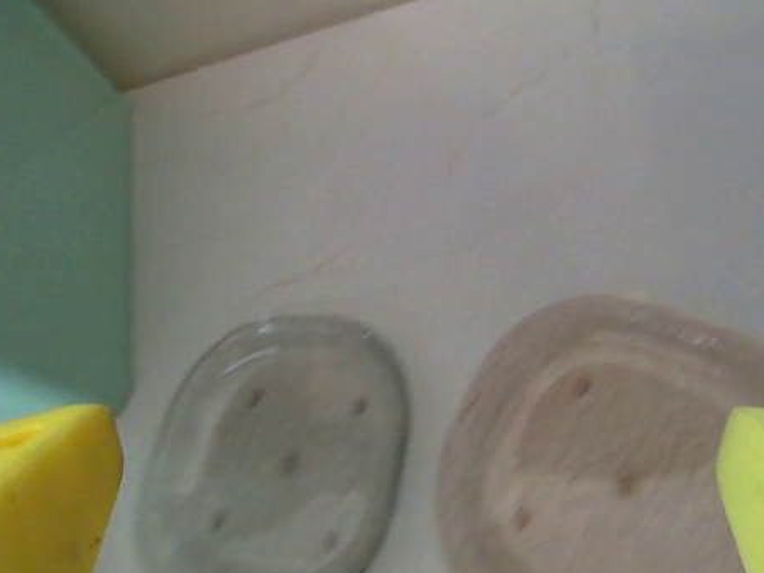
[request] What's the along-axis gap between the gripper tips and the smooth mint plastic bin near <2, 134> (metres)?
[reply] 0.291 metres
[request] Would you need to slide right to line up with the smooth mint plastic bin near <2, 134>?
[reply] No
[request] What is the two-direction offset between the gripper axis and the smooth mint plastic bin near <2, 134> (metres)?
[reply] Left by 0.243 metres, down by 0.065 metres
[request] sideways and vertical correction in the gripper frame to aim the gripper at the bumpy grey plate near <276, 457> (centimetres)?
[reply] Left by 7.1 centimetres, down by 19.4 centimetres
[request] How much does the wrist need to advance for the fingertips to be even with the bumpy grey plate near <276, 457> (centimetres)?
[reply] 17.2 centimetres
